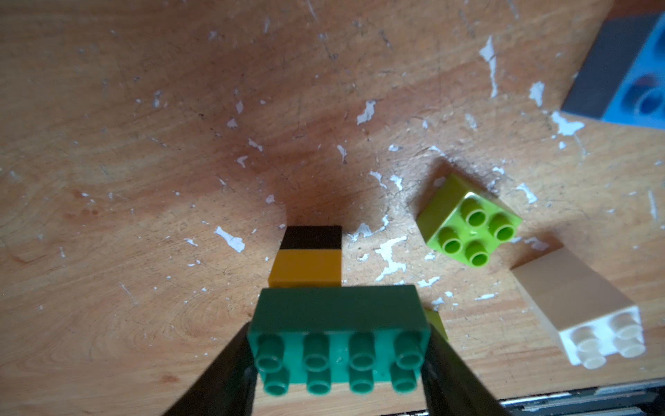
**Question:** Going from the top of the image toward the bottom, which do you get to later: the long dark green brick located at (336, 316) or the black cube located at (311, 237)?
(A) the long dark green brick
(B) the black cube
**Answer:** A

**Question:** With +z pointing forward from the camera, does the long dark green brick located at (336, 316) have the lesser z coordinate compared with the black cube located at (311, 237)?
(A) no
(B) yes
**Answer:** B

